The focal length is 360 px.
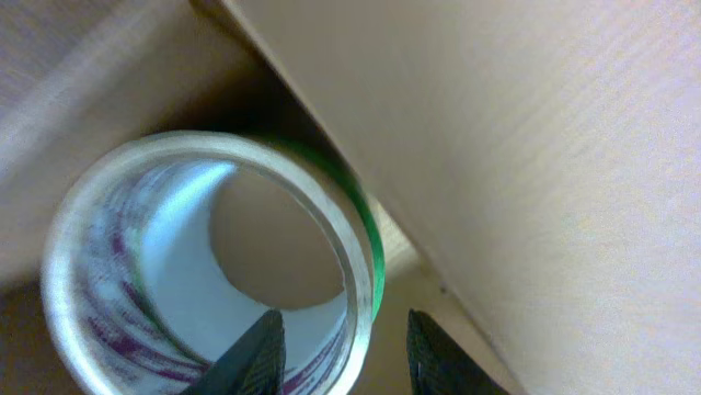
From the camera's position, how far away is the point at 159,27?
0.512 ft

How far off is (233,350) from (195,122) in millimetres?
121

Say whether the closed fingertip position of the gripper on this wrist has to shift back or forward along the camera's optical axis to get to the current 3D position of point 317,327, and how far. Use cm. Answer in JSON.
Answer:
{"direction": "forward", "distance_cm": 6.4}

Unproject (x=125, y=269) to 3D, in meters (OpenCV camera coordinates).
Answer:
(-0.078, 0.026, 0.124)

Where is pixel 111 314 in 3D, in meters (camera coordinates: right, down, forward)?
(-0.077, 0.039, 0.115)

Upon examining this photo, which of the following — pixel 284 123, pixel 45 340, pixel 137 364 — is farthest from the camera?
pixel 45 340

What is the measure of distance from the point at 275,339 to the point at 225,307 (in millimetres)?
87

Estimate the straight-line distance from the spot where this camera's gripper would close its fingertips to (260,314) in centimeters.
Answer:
8.6

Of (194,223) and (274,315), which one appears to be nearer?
(274,315)

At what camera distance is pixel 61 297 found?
0.102 meters

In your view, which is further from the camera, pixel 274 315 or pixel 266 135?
pixel 266 135

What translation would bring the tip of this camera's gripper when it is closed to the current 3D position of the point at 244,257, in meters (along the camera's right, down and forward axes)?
(-0.049, -0.006, 0.074)

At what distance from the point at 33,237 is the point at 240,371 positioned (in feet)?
0.584

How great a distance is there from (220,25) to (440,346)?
6.00 inches

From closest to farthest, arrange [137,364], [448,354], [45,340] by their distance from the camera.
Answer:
1. [448,354]
2. [137,364]
3. [45,340]

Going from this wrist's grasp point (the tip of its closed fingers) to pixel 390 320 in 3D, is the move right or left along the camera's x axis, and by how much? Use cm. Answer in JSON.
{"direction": "right", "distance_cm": 2.1}

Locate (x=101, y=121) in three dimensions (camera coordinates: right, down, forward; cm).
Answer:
(-11.5, -3.5, 16.4)

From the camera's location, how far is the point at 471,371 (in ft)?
0.204

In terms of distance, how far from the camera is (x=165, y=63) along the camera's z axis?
0.158 metres

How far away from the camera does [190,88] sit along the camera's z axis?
0.522 feet

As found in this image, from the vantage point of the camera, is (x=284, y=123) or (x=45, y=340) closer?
(x=284, y=123)

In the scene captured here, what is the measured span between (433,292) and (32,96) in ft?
0.683

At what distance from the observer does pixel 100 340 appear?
0.109m

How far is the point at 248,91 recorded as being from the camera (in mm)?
158

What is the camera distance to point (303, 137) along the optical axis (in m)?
0.159

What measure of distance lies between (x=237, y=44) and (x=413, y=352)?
14.1cm

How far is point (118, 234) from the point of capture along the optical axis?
0.119 m
